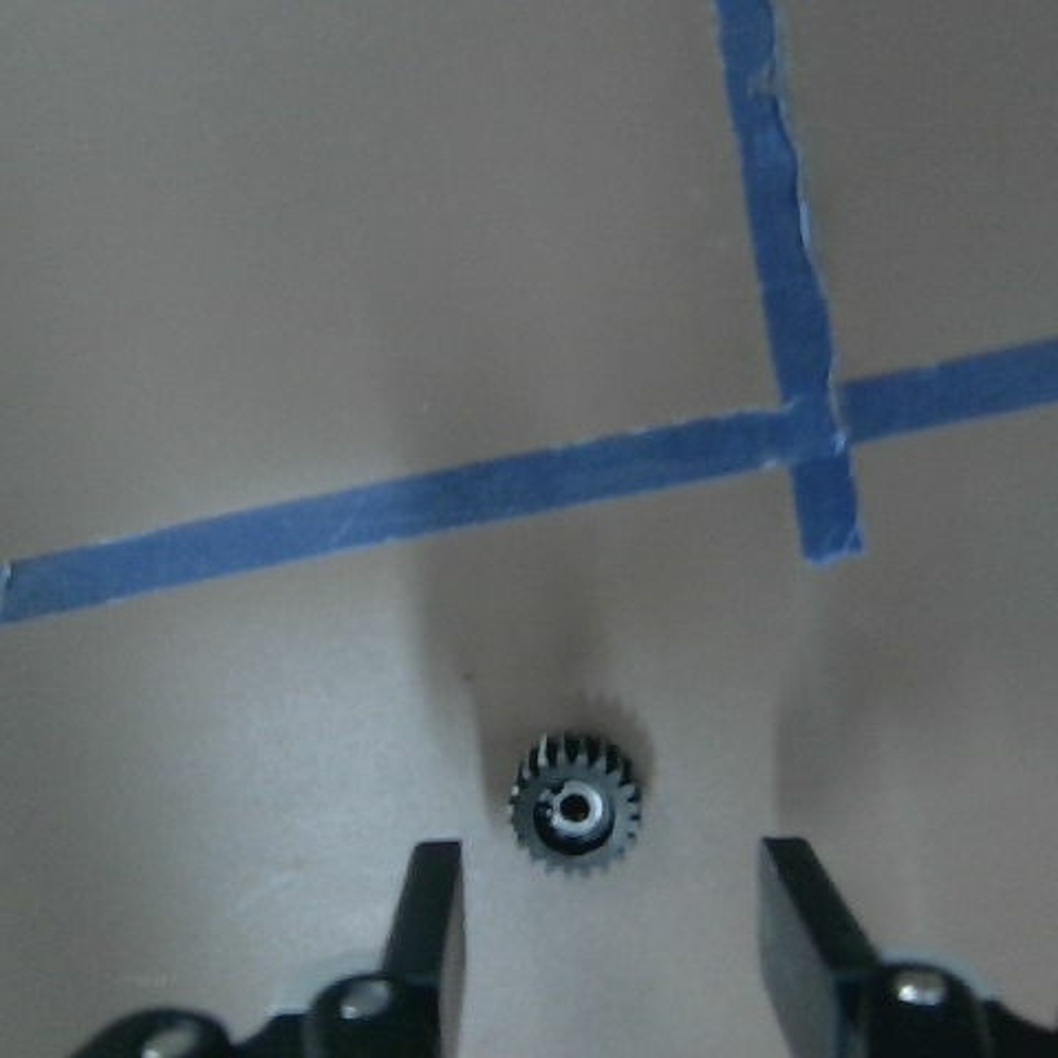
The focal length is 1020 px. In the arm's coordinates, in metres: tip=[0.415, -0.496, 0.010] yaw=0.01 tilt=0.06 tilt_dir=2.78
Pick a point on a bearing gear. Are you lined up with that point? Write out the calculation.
Bearing gear: pixel (574, 810)
Spot straight below the gripper: (609, 865)
Error right in the image ≈ -0.006 m
Error up in the image ≈ 0.012 m
Image right, in the arm's axes = (cos(yaw), sin(yaw)) = (cos(0.01), sin(0.01)) = (1.000, 0.010)
Image up, in the arm's axes = (-sin(yaw), cos(yaw)) = (-0.010, 1.000)
Move = error right · image right + error up · image up = -0.006 · (1.000, 0.010) + 0.012 · (-0.010, 1.000) = (-0.006, 0.012) m
Target = tip + move = (0.415, -0.496) + (-0.006, 0.012) = (0.409, -0.484) m
Length of the move = √((-0.006)² + 0.012²) = 0.013 m
Lined up (within 0.02 m)? 0.013 < 0.02, so yes
